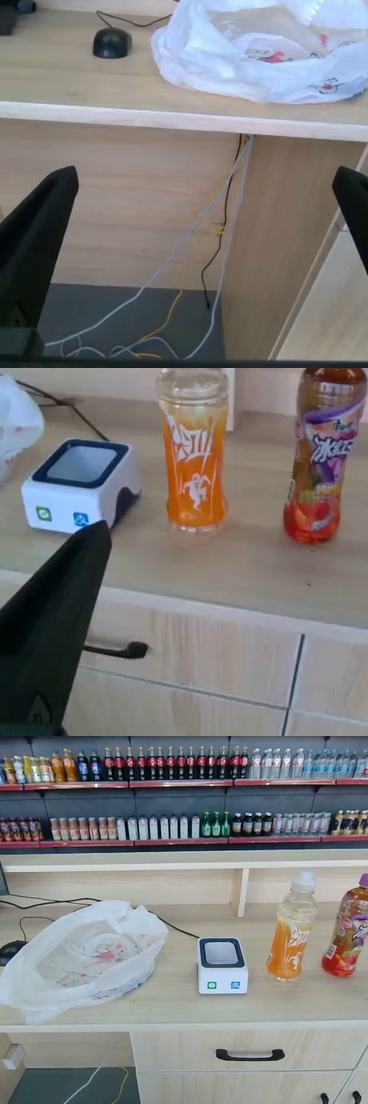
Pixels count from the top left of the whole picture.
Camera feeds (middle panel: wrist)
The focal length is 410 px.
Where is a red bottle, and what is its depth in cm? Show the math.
Pixel: (324, 443)
Edge pixels: (296, 430), (354, 437)
Size in the image = √((354 - 296)² + (437 - 430)²) = 58 px
Real size ≈ 5.4 cm
Distance from the camera = focal length × real size / size in the image = 410 × 5.4 / 58 = 38.2 cm
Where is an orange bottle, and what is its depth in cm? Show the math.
Pixel: (192, 437)
Edge pixels: (164, 428), (226, 428)
Size in the image = 226 - 164 = 62 px
Real size ≈ 6.0 cm
Distance from the camera = focal length × real size / size in the image = 410 × 6.0 / 62 = 39.7 cm
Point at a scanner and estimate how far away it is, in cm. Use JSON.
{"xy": [80, 482], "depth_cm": 44.1}
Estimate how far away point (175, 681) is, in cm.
49.2
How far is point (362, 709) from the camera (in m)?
0.467
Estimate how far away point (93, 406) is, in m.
0.778
